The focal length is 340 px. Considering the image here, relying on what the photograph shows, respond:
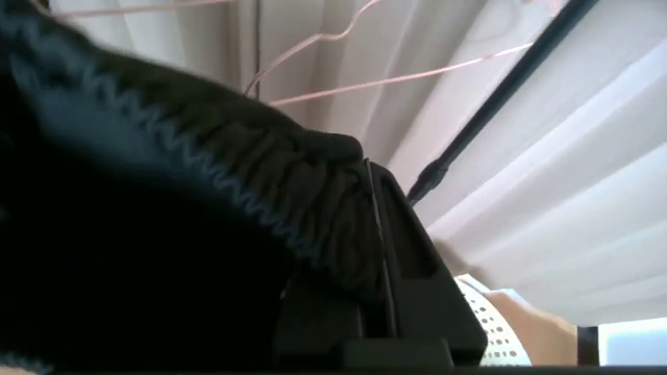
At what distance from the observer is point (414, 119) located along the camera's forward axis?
761 mm

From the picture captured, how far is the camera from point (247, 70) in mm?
823

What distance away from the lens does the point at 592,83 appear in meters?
0.567

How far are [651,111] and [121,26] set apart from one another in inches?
46.05

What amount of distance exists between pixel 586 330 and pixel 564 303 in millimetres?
209

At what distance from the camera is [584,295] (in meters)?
1.134

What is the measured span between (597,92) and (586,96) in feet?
0.056

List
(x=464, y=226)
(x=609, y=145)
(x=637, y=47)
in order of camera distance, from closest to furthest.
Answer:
(x=637, y=47) < (x=609, y=145) < (x=464, y=226)

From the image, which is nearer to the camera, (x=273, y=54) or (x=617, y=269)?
(x=273, y=54)

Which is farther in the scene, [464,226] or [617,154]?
[464,226]

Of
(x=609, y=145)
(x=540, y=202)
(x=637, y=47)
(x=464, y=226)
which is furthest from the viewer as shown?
(x=464, y=226)

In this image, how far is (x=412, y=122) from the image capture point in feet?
2.518

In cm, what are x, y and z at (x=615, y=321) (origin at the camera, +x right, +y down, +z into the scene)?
(101.7, 47.7, 119.8)

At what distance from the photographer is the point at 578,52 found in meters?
0.543

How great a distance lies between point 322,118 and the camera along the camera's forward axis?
2.926 ft

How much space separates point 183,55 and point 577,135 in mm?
921

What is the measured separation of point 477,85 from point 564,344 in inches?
48.73

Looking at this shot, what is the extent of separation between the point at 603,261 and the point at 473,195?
0.432m

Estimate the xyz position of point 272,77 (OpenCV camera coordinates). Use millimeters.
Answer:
(-143, -268, 818)

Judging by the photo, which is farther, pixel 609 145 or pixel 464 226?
pixel 464 226

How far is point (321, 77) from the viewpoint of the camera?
812 millimetres

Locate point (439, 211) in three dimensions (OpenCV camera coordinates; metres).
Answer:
(0.333, 0.073, 1.046)

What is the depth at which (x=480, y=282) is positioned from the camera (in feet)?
4.443
